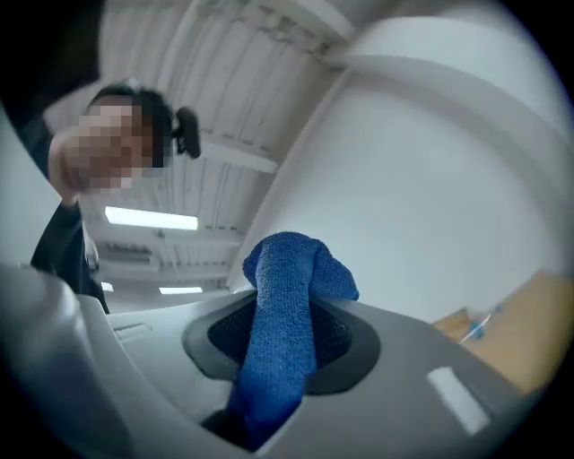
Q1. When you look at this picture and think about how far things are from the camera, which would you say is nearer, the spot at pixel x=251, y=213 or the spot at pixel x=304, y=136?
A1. The spot at pixel x=304, y=136 is closer.

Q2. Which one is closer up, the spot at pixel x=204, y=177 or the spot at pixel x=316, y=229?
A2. Going with the spot at pixel x=316, y=229.

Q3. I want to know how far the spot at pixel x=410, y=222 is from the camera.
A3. 54.4 centimeters from the camera.

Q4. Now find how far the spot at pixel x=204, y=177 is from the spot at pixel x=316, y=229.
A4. 152.7 centimeters

